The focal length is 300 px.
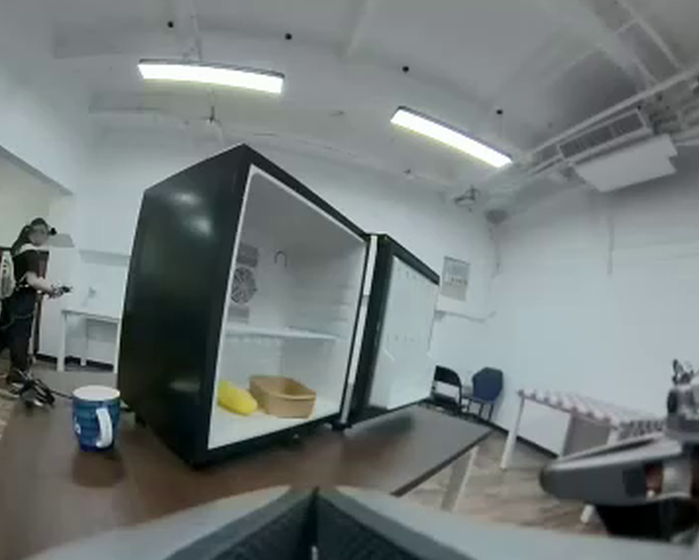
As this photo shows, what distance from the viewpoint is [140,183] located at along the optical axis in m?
3.10

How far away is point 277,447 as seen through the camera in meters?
0.50

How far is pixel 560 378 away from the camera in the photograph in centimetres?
285.6

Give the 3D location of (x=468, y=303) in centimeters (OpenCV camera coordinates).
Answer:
(172.6, 30.4, 423.8)

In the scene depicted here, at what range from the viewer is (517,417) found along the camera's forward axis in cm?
230.3

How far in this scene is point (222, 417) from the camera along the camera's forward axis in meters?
0.46

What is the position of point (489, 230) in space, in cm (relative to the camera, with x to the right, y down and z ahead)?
(215.5, -79.5, 451.4)

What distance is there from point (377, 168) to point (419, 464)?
3929 millimetres

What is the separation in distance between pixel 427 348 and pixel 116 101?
406.3 cm

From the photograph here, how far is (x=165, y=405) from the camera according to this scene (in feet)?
1.29

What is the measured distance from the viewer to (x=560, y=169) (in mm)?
3143

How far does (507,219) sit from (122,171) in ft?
17.27

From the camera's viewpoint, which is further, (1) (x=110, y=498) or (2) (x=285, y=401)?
(2) (x=285, y=401)

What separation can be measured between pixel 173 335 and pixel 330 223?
0.38 metres

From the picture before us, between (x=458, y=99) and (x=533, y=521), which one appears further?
(x=458, y=99)

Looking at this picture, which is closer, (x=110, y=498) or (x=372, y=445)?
(x=110, y=498)

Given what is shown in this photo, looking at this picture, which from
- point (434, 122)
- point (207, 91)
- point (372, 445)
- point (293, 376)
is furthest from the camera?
point (207, 91)

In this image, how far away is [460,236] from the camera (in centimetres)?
435.9

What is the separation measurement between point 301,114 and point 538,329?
370.6cm

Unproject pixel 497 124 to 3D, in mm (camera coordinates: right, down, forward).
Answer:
(1580, -1677, 2983)

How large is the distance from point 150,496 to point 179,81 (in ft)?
11.88

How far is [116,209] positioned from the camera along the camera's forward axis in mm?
2989

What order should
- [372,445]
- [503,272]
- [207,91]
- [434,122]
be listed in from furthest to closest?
[503,272] > [207,91] > [434,122] > [372,445]
